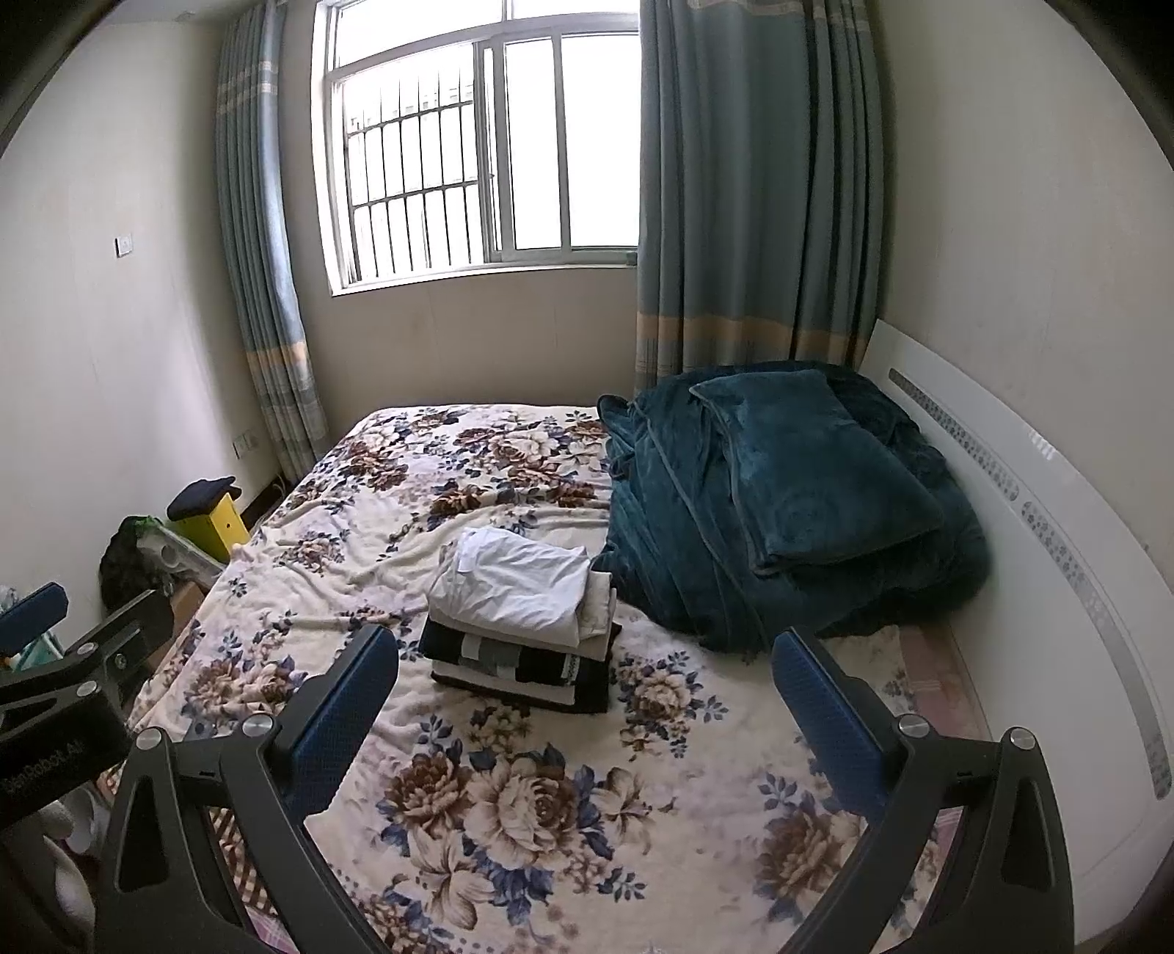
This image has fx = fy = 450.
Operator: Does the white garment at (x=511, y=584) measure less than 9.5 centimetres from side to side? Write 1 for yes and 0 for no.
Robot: 0
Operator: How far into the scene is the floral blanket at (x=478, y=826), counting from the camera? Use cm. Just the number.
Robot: 53.3
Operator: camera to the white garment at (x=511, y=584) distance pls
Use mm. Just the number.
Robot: 711
